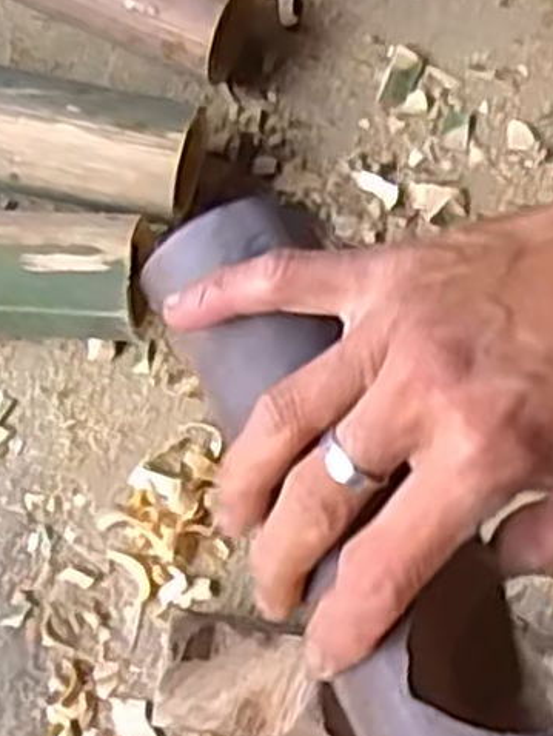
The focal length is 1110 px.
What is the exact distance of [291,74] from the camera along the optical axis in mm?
540

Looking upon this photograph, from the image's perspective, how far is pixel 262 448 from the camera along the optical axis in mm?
294

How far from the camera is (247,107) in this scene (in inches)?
21.04

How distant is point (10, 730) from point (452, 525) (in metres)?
0.277

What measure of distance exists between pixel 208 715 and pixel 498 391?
0.232 m

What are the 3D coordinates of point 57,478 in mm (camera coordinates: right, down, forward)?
(-97, 48, 493)

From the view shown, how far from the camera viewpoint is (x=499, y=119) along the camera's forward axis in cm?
52.9

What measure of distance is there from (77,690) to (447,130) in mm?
304

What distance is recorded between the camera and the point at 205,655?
43.4cm

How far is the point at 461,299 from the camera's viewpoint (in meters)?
0.276

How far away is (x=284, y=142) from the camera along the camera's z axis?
1.733ft

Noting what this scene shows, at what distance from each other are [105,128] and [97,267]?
0.065 m

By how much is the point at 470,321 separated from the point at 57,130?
10.37 inches

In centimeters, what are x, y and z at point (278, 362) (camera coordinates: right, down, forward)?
(0.0, -0.2, 31.8)

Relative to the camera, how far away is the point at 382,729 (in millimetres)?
300

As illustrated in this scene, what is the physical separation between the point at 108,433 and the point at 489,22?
27.3 centimetres

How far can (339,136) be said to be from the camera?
20.86 inches

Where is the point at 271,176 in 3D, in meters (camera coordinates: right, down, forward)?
(-0.002, -0.091, 0.523)
